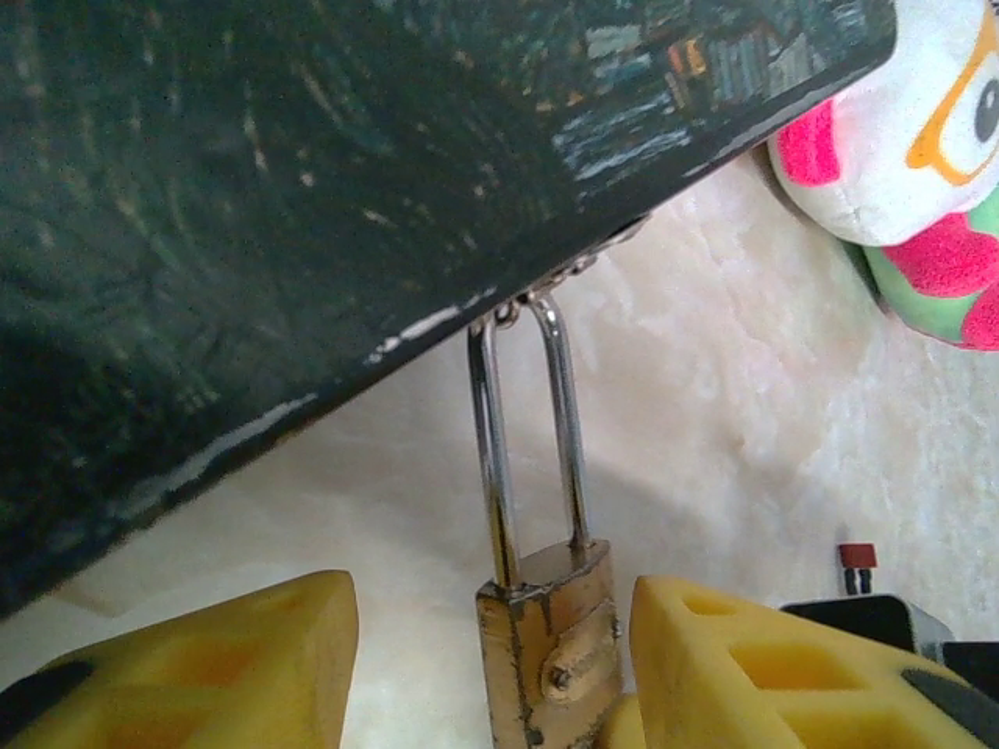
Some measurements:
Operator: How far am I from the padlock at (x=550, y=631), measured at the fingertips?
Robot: approx. 11 mm
